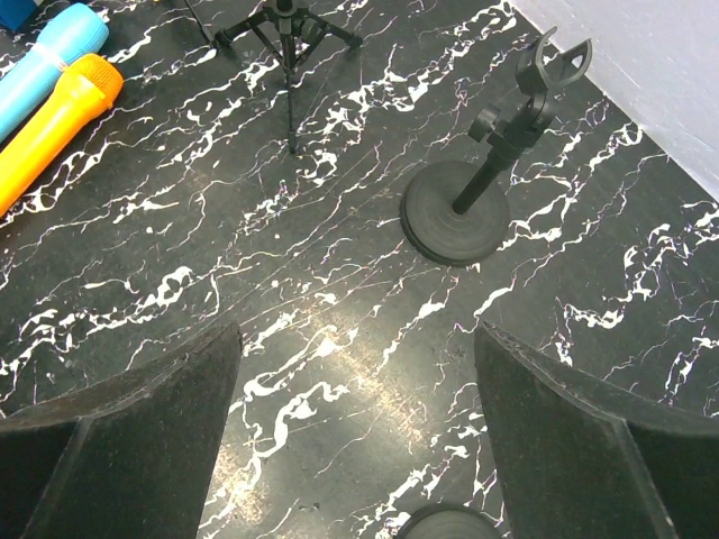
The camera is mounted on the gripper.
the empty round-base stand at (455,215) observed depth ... 45.2 cm
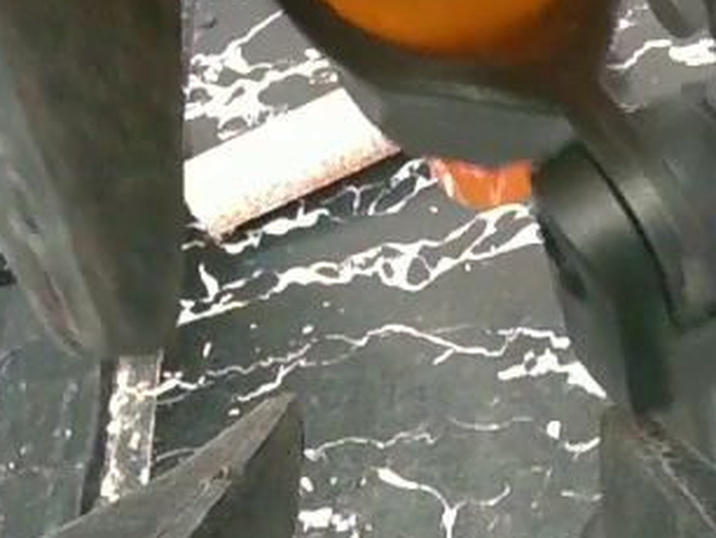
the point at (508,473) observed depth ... 38.3 cm
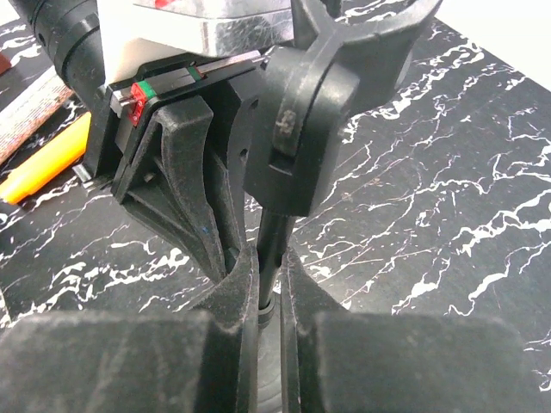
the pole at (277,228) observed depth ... 11.8 cm
